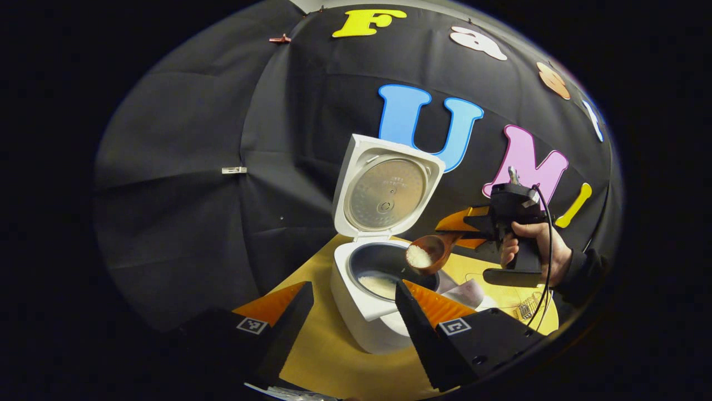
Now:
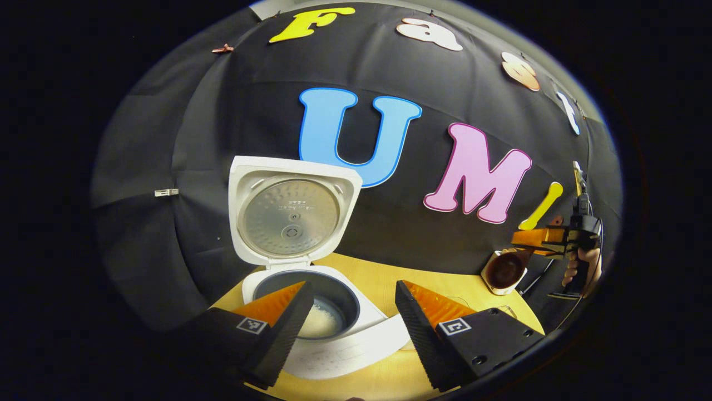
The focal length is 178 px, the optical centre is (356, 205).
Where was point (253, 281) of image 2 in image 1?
[344, 251]
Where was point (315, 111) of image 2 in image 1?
[394, 104]
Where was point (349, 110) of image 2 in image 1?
[424, 107]
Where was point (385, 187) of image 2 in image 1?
[451, 175]
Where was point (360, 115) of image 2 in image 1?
[432, 112]
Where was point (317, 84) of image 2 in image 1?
[393, 81]
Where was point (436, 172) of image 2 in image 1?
[493, 166]
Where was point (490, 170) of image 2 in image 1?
[536, 167]
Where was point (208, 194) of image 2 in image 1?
[277, 174]
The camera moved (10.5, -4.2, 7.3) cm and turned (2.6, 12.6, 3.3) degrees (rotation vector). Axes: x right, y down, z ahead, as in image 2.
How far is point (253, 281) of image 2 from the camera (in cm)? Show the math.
Match in image 1: (344, 251)
Lens distortion: too large to triangulate
Depth ≈ 28.0 cm
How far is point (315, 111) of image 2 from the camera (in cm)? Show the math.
Match in image 1: (394, 104)
Lens distortion: too large to triangulate
Depth ≈ 42.5 cm
